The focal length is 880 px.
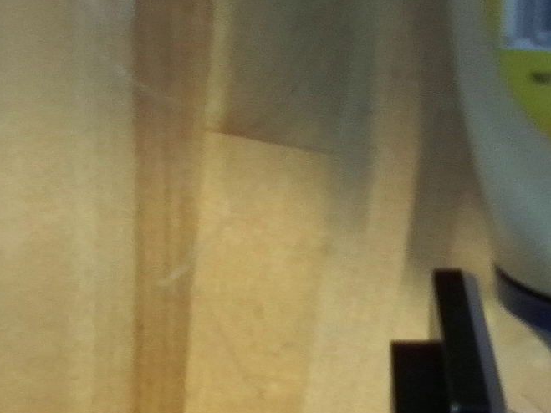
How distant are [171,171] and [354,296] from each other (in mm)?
49

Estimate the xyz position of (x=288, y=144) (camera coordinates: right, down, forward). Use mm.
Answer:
(3, -13, 187)

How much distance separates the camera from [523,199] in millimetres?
145

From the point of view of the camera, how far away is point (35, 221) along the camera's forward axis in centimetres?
20.2

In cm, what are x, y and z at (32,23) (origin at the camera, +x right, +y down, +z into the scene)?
(-4.9, -3.7, 18.6)

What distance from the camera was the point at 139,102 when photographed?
0.618 ft

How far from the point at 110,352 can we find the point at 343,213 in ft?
0.22

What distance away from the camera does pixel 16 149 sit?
196 mm

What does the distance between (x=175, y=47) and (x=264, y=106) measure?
0.071ft

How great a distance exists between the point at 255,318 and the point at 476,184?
0.06m

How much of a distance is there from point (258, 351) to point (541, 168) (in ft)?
0.29

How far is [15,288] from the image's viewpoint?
0.684ft

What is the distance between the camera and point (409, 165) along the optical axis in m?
0.18

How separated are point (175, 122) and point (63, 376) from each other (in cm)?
7.1

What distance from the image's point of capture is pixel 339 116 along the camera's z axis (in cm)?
18.3

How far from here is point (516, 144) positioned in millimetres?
143

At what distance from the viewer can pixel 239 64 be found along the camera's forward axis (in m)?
0.18

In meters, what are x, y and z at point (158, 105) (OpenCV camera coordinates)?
(-0.024, -0.021, 0.188)
